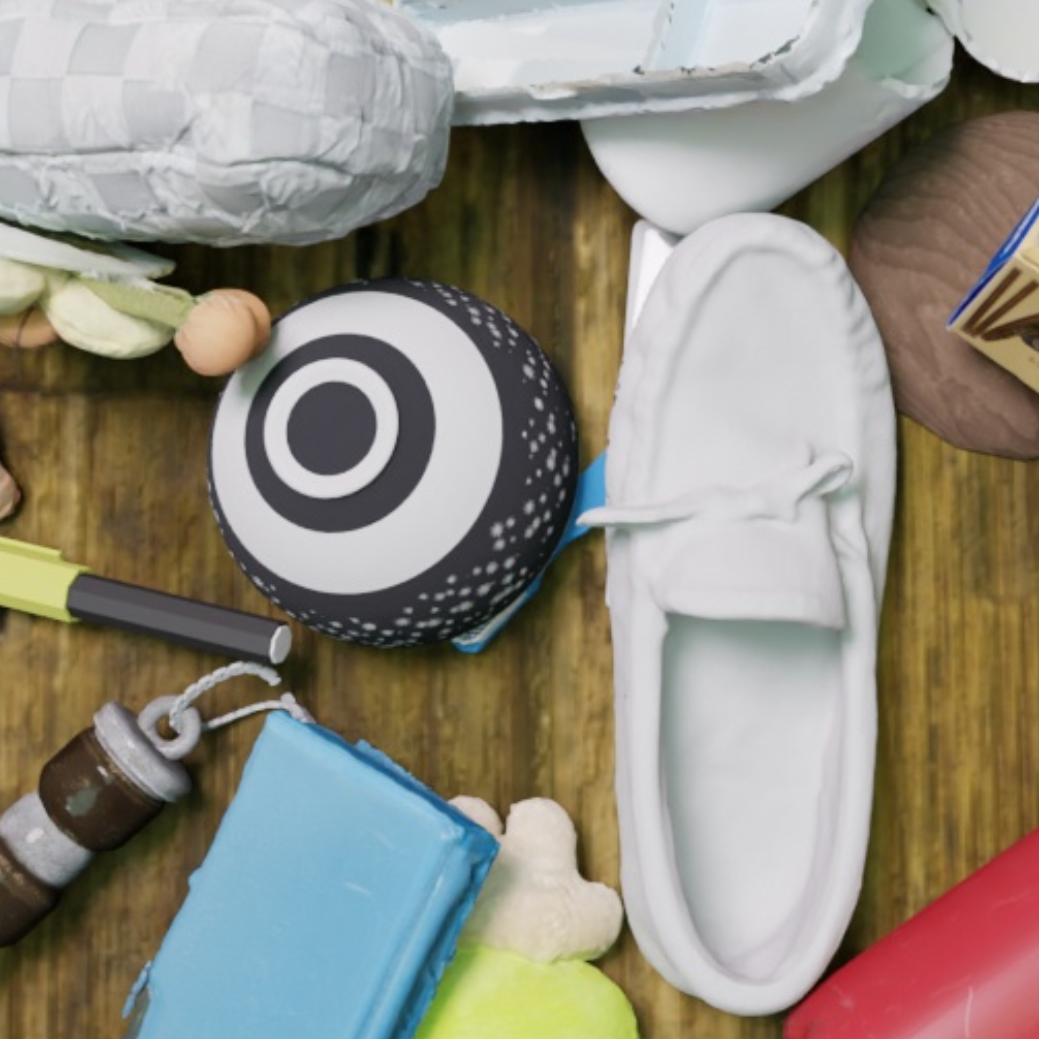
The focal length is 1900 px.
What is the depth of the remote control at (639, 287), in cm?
62.8
